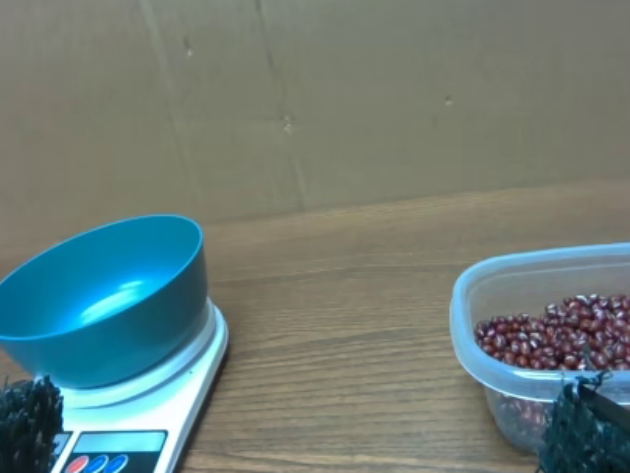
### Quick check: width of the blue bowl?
13.8 cm

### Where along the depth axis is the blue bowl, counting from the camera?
31.2 cm

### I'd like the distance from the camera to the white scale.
34.2 cm

